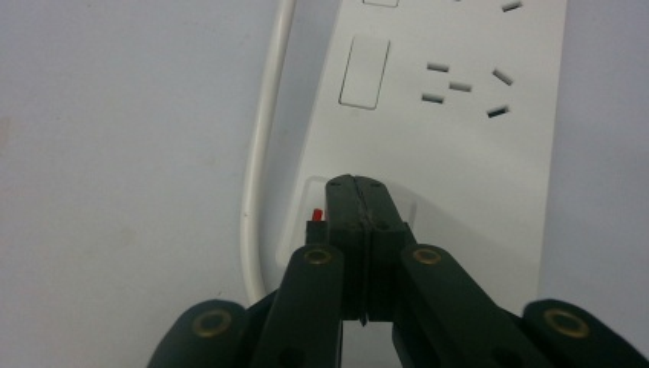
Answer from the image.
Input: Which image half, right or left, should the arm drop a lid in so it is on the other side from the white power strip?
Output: left
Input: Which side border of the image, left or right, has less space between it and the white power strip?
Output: right
